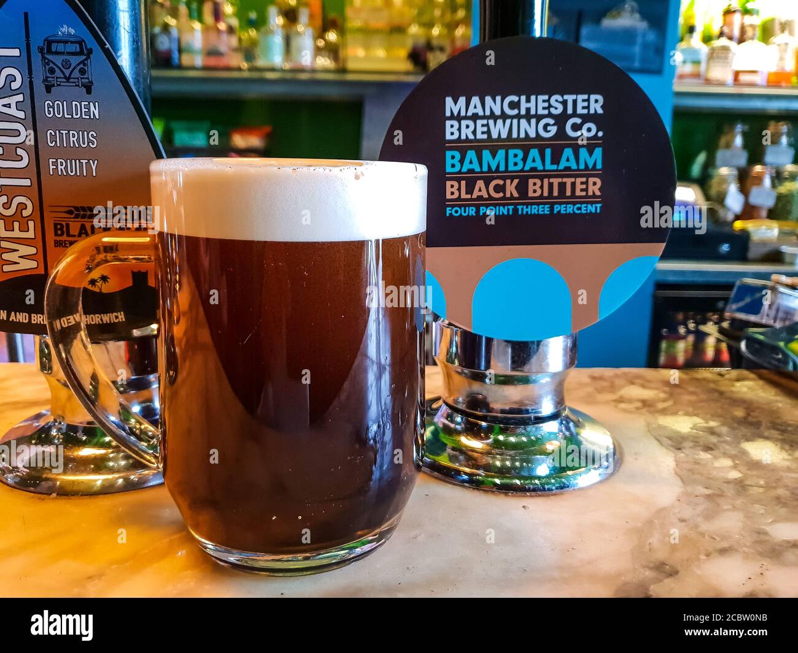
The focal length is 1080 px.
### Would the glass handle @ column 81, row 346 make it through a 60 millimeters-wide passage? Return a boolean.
true

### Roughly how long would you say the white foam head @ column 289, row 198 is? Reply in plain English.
The object referred to as the white foam head @ column 289, row 198 is roughly 83 millimeters long.

